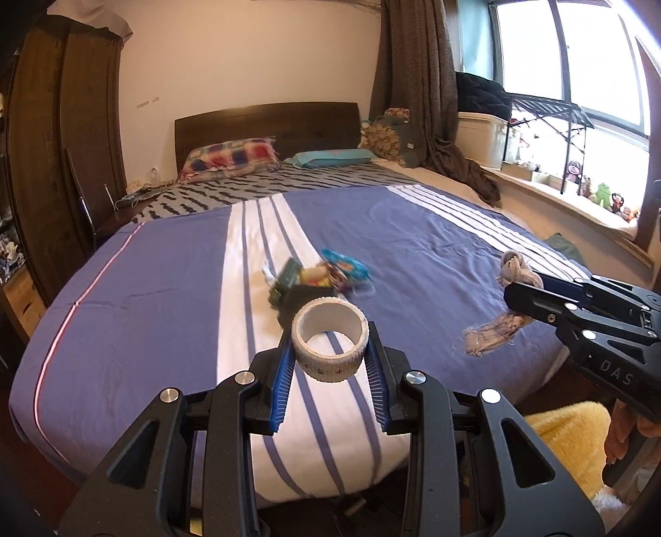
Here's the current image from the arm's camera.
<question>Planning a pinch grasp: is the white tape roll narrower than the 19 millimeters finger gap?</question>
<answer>No.</answer>
